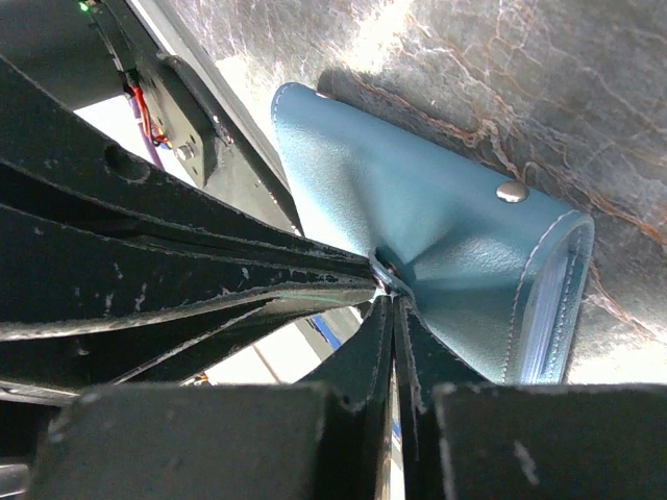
[request] In which lateral direction, left or right, does the metal snap stud at (512, 192) sit relative to the gripper?
[reply] right
